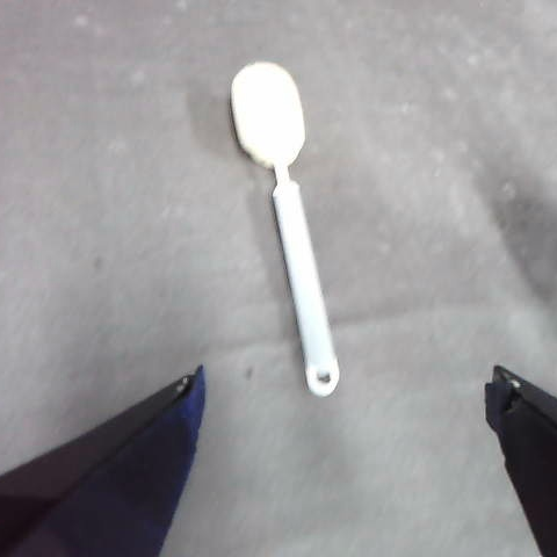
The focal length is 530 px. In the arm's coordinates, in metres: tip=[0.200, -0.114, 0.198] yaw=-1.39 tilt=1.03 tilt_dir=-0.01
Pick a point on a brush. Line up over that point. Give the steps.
Brush: at (298, 267)
Spot straight below the gripper: (242, 539)
Gap right in the image ~ 0.017 m
Gap up in the image ~ 0.170 m
Image right, in the arm's axes = (cos(yaw), sin(yaw)) = (cos(-1.39), sin(-1.39)) = (0.180, -0.984)
Image up, in the arm's axes = (-sin(yaw), cos(yaw)) = (0.984, 0.180)
Move = gap right * image right + gap up * image up = 0.017 * (0.180, -0.984) + 0.170 * (0.984, 0.180) = (0.170, 0.014) m
Target = tip + move = (0.200, -0.114) + (0.170, 0.014) = (0.370, -0.100) m
Length of the move = sqrt(0.170**2 + 0.014**2) = 0.171 m
Lined up to begin with (within 0.02 m)? 0.171 >= 0.02, so no
